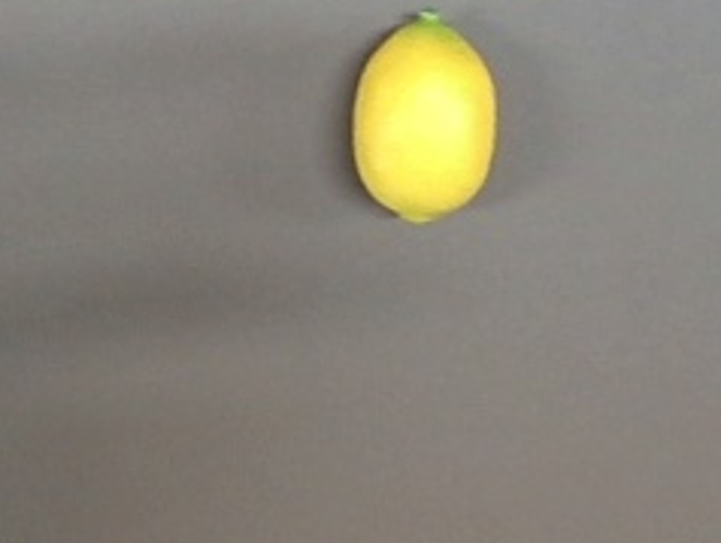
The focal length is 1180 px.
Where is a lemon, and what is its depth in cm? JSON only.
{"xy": [422, 104], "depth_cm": 49.0}
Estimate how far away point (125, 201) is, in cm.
56.3
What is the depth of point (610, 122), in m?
0.551
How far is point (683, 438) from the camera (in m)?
0.600
